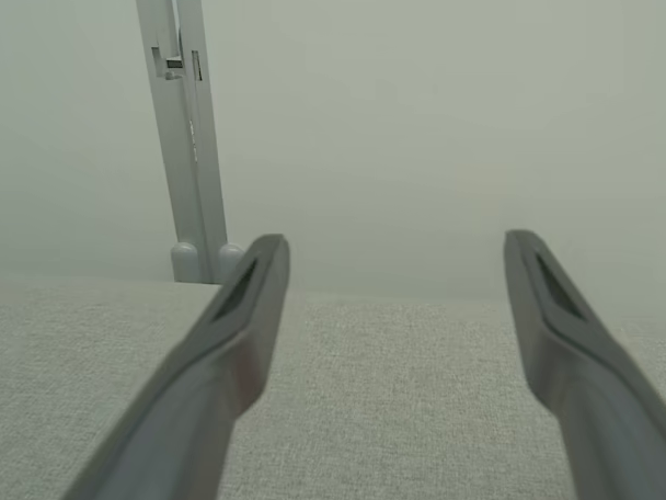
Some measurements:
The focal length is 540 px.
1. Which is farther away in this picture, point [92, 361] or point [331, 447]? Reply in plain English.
Farther: point [92, 361]
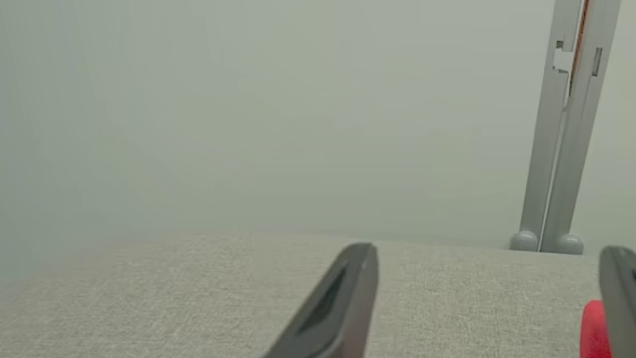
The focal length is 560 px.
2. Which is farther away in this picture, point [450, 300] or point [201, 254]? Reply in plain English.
Farther: point [201, 254]
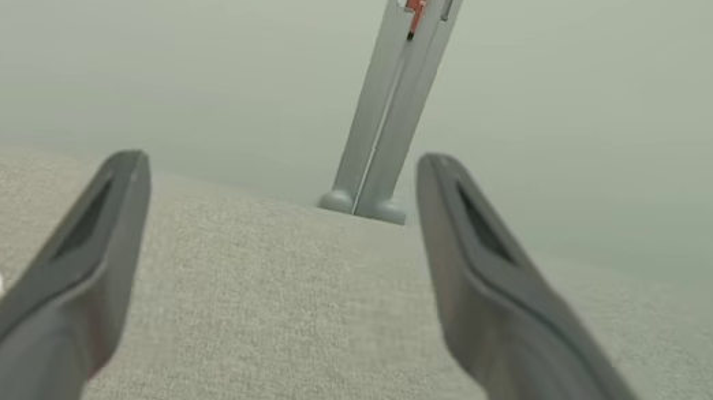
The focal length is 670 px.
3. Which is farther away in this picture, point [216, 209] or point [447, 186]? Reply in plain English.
Farther: point [216, 209]
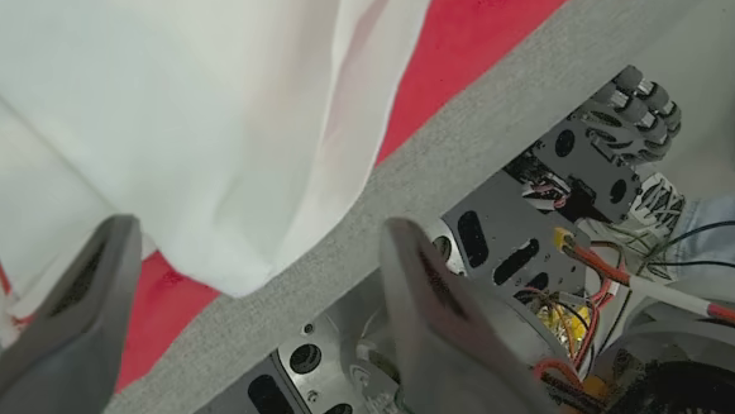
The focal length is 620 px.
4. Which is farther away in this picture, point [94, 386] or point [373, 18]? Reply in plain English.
Farther: point [373, 18]
